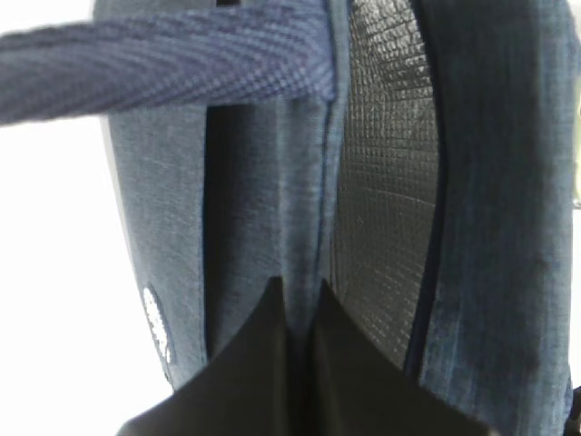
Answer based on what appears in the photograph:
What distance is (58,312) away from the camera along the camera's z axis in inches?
10.18

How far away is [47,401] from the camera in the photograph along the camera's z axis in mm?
263

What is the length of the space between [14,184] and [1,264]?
1.74 inches

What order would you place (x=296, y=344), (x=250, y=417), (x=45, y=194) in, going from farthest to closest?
1. (x=45, y=194)
2. (x=296, y=344)
3. (x=250, y=417)

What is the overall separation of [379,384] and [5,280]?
0.802ft

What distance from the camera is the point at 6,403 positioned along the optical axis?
0.836ft

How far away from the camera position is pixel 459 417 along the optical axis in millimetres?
61

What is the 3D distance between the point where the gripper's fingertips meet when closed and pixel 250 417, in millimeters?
63

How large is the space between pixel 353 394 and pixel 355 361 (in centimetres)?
1.2

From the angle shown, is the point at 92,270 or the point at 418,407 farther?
the point at 92,270

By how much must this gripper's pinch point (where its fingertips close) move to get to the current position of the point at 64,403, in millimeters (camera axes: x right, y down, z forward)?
(-136, 87, 146)

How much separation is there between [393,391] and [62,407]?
0.266 m

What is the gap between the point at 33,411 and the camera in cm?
26.1

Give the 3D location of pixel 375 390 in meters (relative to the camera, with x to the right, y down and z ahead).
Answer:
(0.013, 0.029, 0.069)

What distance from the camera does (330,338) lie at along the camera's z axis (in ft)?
0.283

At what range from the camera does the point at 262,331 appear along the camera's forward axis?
0.087 meters

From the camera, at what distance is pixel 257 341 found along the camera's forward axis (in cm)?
8.4

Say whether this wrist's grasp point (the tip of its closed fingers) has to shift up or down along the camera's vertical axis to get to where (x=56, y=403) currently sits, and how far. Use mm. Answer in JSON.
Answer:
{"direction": "down", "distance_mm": 86}

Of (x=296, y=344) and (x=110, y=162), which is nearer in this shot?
(x=296, y=344)

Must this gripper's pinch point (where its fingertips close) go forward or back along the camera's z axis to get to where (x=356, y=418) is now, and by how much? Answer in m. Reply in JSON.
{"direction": "back", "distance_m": 0.061}

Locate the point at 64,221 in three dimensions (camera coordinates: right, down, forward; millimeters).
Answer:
(-127, 10, 253)

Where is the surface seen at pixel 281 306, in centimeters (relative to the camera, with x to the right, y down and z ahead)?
(-0.2, 2.3, 9.9)

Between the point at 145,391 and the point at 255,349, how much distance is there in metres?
0.239

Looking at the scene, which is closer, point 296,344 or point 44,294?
point 296,344

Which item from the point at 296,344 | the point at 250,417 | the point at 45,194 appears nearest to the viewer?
the point at 250,417

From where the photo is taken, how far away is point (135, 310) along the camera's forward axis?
27.5 cm

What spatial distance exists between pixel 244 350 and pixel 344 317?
0.081 ft
